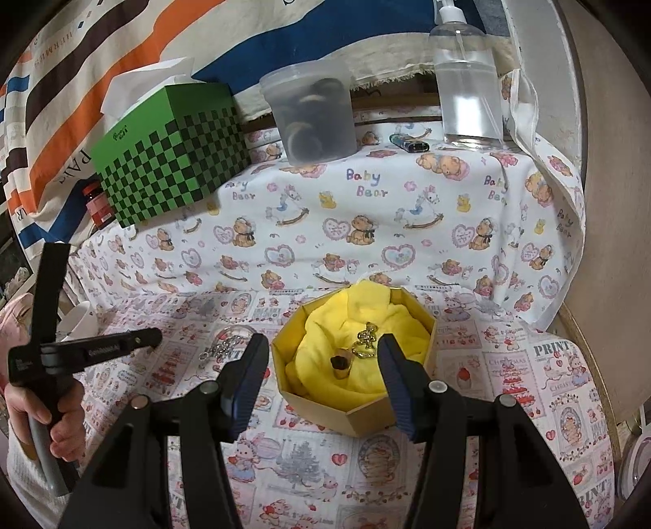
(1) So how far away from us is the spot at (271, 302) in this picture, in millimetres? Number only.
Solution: 290
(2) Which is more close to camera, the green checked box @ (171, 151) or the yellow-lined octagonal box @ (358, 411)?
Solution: yellow-lined octagonal box
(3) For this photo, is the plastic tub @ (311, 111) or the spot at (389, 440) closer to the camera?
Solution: spot at (389, 440)
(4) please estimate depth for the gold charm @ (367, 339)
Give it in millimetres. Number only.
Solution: 199
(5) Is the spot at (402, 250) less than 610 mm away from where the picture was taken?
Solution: Yes
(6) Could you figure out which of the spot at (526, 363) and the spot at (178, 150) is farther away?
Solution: spot at (178, 150)
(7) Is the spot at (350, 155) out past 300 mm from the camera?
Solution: No
